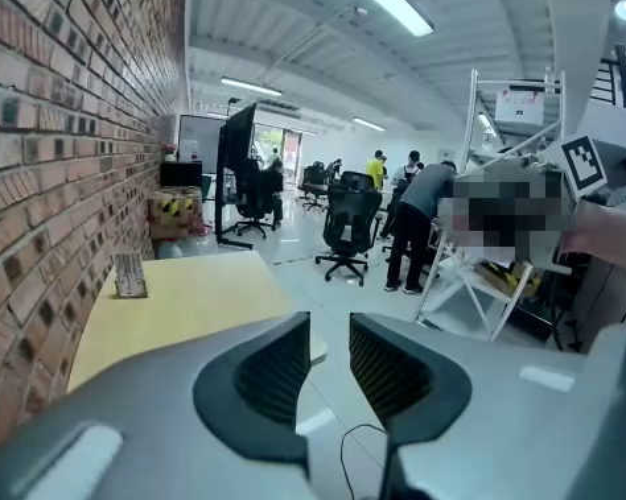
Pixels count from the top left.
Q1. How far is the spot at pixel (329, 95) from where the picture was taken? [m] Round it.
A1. The distance between the lens and the spot at pixel (329, 95) is 3.7 m.

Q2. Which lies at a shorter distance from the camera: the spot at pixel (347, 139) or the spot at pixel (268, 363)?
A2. Comparing the spot at pixel (347, 139) with the spot at pixel (268, 363), the nearer to the camera is the spot at pixel (268, 363).

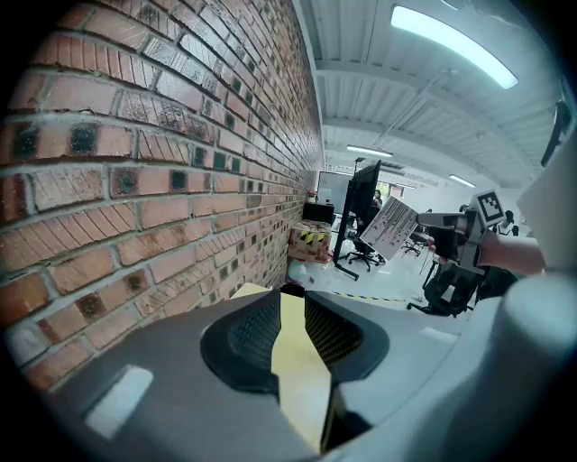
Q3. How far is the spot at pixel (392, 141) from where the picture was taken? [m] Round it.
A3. The distance between the lens and the spot at pixel (392, 141) is 2.6 m.

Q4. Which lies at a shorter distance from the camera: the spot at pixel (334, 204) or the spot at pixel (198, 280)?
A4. Comparing the spot at pixel (334, 204) with the spot at pixel (198, 280), the nearer to the camera is the spot at pixel (198, 280).

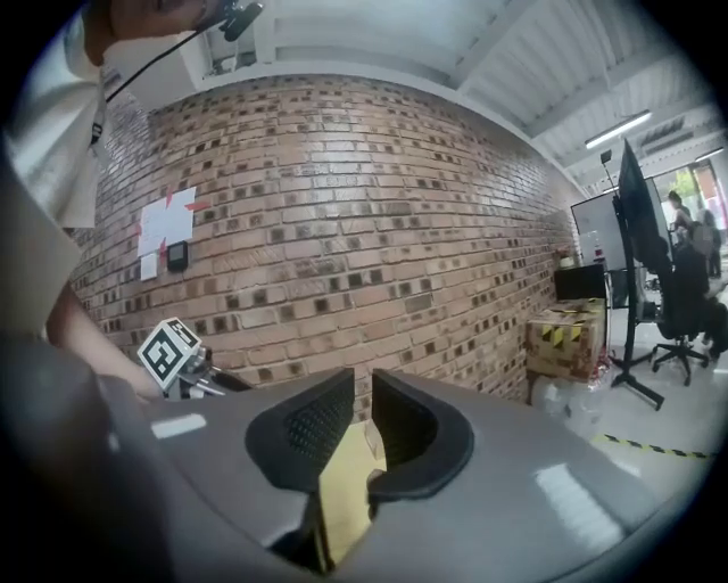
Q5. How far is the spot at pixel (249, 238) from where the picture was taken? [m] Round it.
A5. The distance between the lens and the spot at pixel (249, 238) is 0.5 m.

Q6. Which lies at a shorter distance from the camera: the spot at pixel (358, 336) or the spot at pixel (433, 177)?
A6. Comparing the spot at pixel (358, 336) with the spot at pixel (433, 177), the nearer to the camera is the spot at pixel (358, 336).

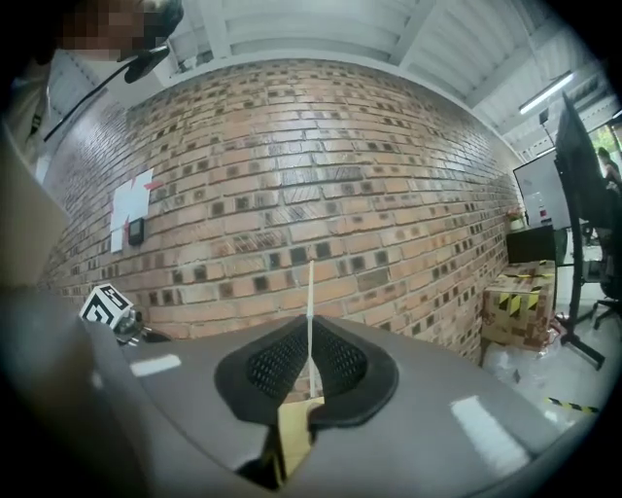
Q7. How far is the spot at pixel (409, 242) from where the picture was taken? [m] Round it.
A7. The distance between the lens and the spot at pixel (409, 242) is 0.5 m.

